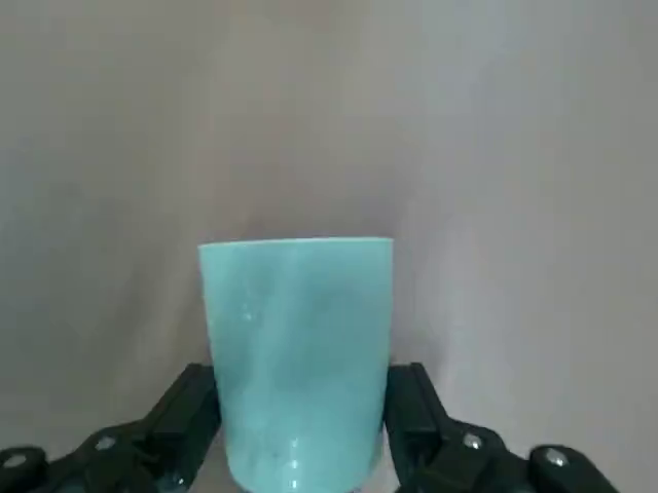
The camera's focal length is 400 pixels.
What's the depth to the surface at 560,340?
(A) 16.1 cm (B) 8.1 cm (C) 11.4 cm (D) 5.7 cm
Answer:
(A)
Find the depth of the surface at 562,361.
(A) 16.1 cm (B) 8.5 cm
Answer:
(A)
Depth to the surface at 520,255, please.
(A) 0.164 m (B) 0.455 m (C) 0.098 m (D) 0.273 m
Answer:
(A)
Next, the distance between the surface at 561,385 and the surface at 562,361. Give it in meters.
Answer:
0.010 m
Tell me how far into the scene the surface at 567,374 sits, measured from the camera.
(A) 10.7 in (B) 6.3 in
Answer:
(B)
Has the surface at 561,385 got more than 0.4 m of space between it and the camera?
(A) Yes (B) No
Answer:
(B)
